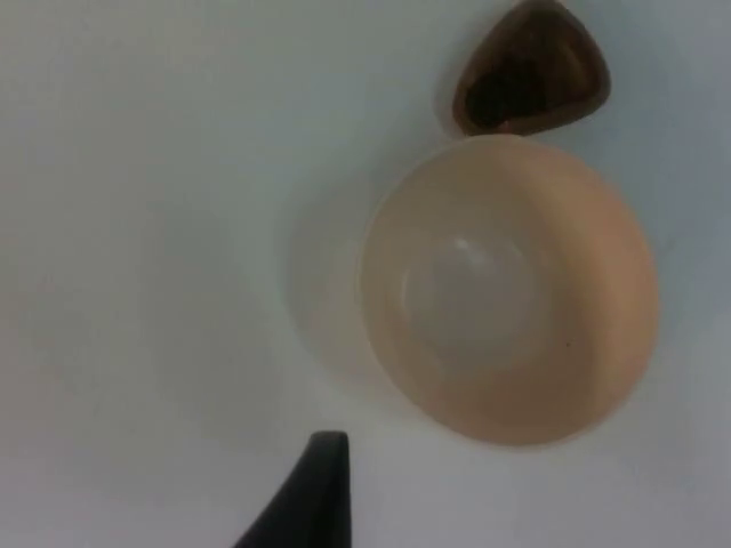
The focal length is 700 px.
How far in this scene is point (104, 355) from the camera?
13.67 inches

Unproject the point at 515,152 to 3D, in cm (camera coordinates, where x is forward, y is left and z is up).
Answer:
(36.7, -7.6, 7.0)

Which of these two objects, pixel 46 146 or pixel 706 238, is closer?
pixel 46 146

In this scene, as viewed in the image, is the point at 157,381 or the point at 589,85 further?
the point at 589,85

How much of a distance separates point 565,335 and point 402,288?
3.58 inches

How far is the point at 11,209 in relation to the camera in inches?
13.85

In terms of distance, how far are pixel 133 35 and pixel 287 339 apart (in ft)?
0.60

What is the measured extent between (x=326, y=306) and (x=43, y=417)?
14.6cm

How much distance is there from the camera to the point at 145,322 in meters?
0.35

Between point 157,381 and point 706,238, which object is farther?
point 706,238

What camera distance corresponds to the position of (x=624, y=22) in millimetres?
441

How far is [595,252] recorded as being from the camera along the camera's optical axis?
0.37 m

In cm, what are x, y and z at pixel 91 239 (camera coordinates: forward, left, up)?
(35.7, 14.1, 2.4)

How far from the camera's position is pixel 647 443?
0.39 m

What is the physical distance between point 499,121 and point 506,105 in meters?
0.01

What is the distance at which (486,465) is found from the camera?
374 millimetres

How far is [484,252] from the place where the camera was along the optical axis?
15.54 inches

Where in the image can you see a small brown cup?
(530,82)
